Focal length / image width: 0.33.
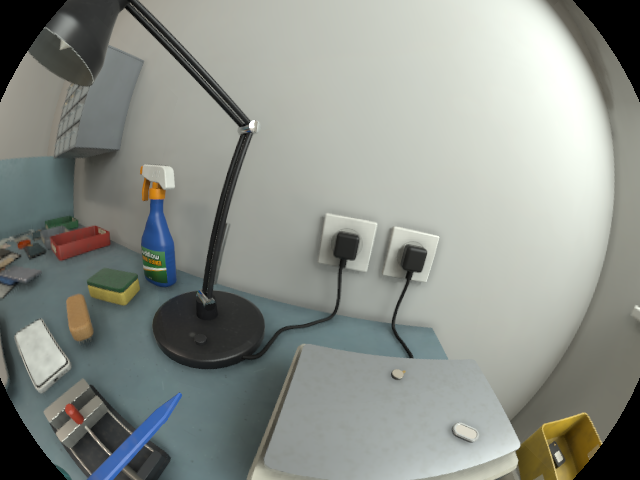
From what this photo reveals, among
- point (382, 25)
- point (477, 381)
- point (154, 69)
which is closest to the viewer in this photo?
point (477, 381)

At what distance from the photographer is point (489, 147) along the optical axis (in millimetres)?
265

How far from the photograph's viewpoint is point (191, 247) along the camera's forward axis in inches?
15.34

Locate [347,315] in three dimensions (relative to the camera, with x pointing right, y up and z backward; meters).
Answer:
(0.051, -0.139, -0.369)

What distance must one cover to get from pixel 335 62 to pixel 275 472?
19.44 inches

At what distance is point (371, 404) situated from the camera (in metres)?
0.115

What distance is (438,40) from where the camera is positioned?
22.8cm

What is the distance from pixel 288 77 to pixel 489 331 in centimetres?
66.5

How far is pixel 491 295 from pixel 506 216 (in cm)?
16.2

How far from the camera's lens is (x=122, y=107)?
0.322 m

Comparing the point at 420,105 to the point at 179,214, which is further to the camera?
the point at 179,214

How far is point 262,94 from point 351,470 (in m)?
0.473

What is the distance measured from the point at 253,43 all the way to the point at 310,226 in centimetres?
40.3

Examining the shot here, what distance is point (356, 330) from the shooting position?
31.8 centimetres

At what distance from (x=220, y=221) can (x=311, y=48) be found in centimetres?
34.8

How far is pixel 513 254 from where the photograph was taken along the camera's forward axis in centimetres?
29.5

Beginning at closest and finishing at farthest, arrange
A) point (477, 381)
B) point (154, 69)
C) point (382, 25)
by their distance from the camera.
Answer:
point (477, 381), point (382, 25), point (154, 69)

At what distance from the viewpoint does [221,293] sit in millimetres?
321

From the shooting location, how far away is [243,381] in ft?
0.605

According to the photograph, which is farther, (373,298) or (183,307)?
(373,298)

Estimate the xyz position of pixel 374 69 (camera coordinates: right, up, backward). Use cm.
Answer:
(9.4, 29.3, -26.9)

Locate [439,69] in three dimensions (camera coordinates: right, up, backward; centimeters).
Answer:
(21.7, 31.0, -24.8)

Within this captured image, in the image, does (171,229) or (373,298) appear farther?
(171,229)
